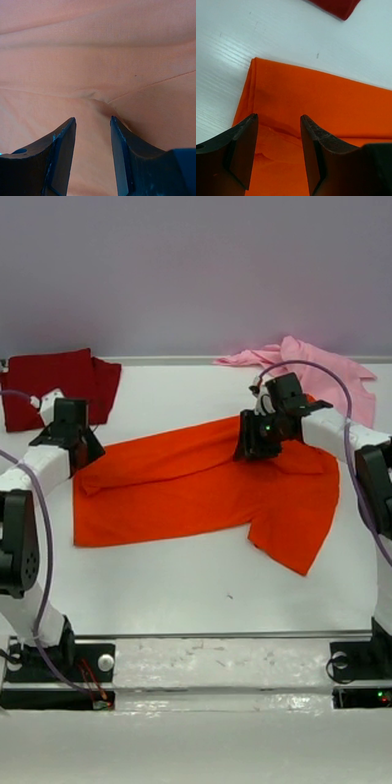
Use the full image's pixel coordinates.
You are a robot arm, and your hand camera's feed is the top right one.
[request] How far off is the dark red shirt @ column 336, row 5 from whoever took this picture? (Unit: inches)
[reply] 7.3 inches.
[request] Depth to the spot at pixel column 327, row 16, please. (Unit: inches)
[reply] 7.8 inches.
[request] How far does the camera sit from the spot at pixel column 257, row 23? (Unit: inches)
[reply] 7.1 inches.
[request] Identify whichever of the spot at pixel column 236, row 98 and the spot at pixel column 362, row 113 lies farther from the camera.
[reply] The spot at pixel column 362, row 113.
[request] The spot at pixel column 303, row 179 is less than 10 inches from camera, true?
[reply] Yes.
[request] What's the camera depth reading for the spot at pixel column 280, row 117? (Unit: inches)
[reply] 7.8 inches.
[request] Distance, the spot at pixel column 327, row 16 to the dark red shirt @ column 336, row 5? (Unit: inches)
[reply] 0.6 inches.
